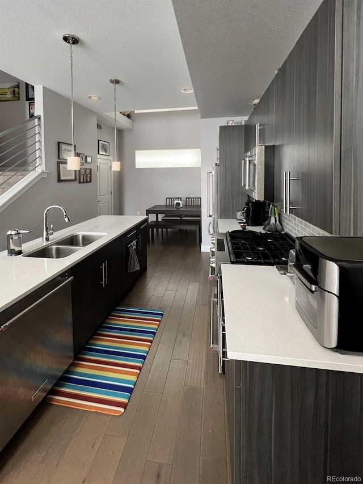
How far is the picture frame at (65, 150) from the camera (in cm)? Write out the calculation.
Edge pixels: (64, 142), (64, 160)
Real size ≈ 29.4 cm
Size in the image = 160 - 142 = 18 px
Focal length ≈ 310 px
Distance = focal length × real size / size in the image = 310 × 29.4 / 18 = 506.3 cm
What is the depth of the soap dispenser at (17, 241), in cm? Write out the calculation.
Edge pixels: (18, 229), (18, 255)
Real size ≈ 19.3 cm
Size in the image = 255 - 229 = 26 px
Distance = focal length × real size / size in the image = 310 × 19.3 / 26 = 230.1 cm
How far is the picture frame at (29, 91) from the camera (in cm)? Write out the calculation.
Edge pixels: (28, 83), (29, 101)
Real size ≈ 31.6 cm
Size in the image = √((29 - 28)² + (101 - 83)²) = 18 px
Distance = focal length × real size / size in the image = 310 × 31.6 / 18 = 544.2 cm
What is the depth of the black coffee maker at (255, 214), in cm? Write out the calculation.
Edge pixels: (256, 200), (256, 226)
Real size ≈ 30.5 cm
Size in the image = 226 - 200 = 26 px
Distance = focal length × real size / size in the image = 310 × 30.5 / 26 = 363.7 cm
